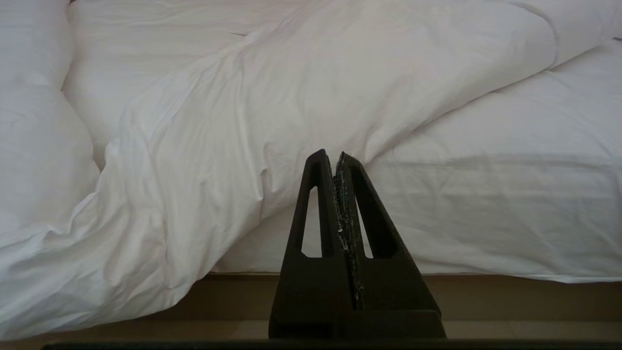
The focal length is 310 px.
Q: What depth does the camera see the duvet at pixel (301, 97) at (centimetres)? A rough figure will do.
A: It's 39 cm away.
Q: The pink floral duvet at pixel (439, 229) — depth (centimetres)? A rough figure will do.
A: No pink floral duvet in view, so I can't say.
